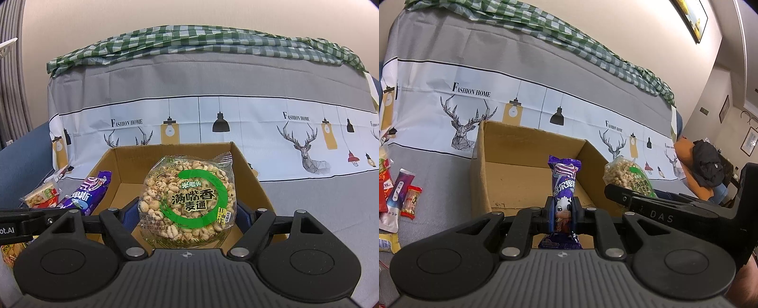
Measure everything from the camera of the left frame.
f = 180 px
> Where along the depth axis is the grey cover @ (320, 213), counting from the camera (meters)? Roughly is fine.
About 0.33 meters.
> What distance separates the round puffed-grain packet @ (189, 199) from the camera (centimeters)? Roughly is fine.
The depth is 12 centimeters.
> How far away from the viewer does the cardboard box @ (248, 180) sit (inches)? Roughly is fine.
Around 11 inches.
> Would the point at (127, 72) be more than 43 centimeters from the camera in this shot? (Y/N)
Y
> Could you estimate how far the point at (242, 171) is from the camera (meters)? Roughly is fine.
0.32 meters, roughly.
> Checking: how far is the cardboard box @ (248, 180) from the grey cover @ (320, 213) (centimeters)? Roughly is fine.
It's about 25 centimeters.
